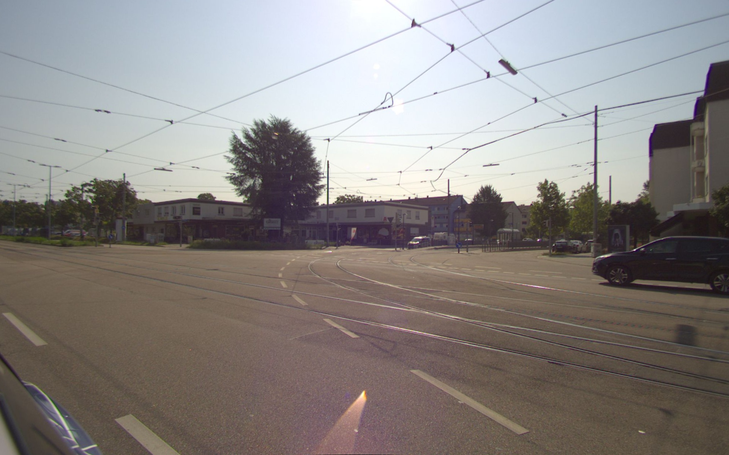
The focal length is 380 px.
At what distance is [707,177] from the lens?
2687cm

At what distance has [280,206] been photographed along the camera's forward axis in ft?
186

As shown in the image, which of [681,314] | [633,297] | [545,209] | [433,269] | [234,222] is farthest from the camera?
[234,222]

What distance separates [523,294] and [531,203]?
30310mm

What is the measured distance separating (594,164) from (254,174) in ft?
129

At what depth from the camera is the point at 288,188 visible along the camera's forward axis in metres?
53.1

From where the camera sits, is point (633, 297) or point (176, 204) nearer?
point (633, 297)

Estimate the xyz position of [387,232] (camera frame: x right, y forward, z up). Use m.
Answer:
(4.78, 63.75, -0.99)

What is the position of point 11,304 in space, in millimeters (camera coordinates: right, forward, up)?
(-7172, 7833, -1579)

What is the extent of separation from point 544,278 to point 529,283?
2.28 m

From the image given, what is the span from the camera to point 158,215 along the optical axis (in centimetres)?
6813

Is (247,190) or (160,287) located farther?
(247,190)

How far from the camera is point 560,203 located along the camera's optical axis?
3831cm

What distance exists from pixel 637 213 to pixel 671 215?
20.2 ft

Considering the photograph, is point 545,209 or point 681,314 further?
point 545,209

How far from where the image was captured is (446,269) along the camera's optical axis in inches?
762

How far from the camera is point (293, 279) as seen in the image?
13.6 metres

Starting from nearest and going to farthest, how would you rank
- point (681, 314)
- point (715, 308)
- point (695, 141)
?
point (681, 314)
point (715, 308)
point (695, 141)

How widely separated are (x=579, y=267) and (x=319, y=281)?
17.3 m

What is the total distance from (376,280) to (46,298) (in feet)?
30.3

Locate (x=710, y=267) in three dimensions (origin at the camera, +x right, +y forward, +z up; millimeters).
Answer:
(10406, 11216, -1177)

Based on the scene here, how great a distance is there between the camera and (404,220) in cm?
6634

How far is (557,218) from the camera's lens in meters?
37.3
